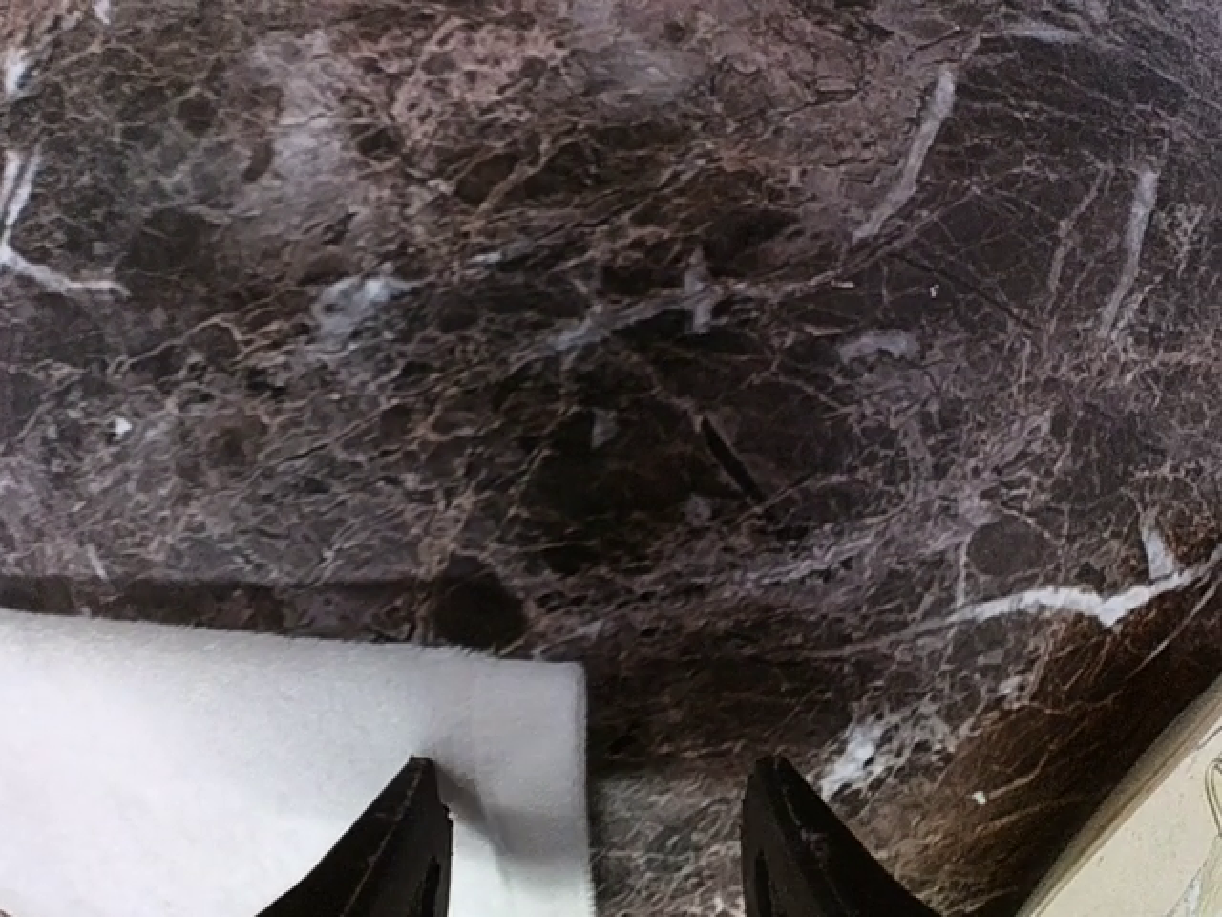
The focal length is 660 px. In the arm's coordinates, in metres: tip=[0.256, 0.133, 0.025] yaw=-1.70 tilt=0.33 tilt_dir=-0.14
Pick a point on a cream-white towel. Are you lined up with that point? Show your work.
Cream-white towel: at (184, 768)
Going straight down, the gripper lands at: (595, 736)
Error right in the image ≈ -0.090 m
Error up in the image ≈ -0.016 m
Image right, in the arm's axes = (cos(yaw), sin(yaw)) = (cos(-1.70), sin(-1.70)) = (-0.129, -0.992)
Image up, in the arm's axes = (-sin(yaw), cos(yaw)) = (0.992, -0.129)
Move = error right × image right + error up × image up = -0.090 × (-0.129, -0.992) + (-0.016) × (0.992, -0.129) = (-0.004, 0.091) m
New position = tip + move = (0.256, 0.133) + (-0.004, 0.091) = (0.252, 0.224) m
Distance to move = √((-0.004)² + 0.091²) = 0.091 m
Lined up (within 0.02 m)? 0.091 ≥ 0.02, so no
